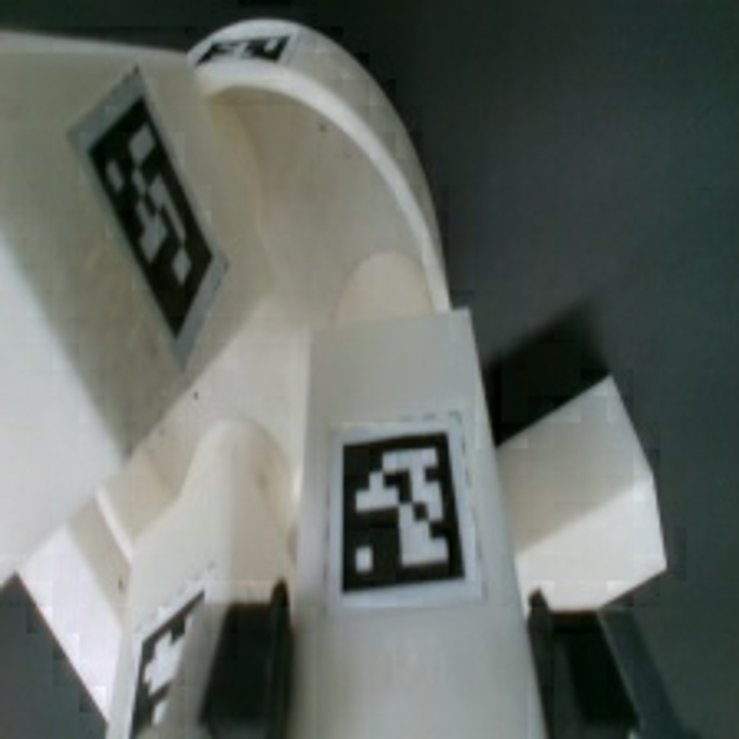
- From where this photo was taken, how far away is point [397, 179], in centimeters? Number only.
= 12.6
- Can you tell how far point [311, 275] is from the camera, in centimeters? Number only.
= 15.6
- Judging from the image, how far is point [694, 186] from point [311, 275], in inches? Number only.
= 4.4
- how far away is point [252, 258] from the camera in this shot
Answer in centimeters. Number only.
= 14.4
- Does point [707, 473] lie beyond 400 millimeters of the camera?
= No
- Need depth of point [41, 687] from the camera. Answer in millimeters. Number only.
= 211
